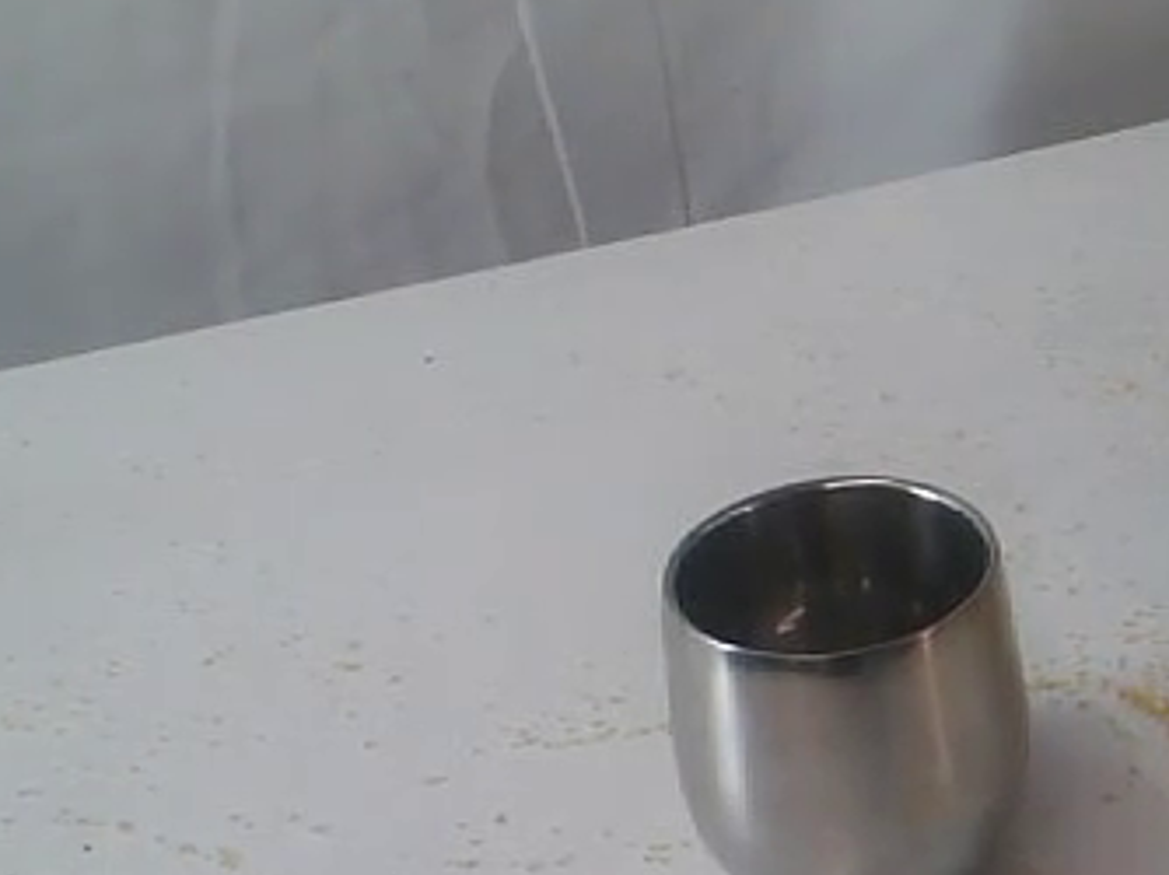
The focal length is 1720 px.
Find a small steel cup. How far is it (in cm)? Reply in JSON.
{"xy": [838, 614], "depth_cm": 36.7}
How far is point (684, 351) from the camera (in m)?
0.595
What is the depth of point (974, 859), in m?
0.343
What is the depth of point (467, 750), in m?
0.423
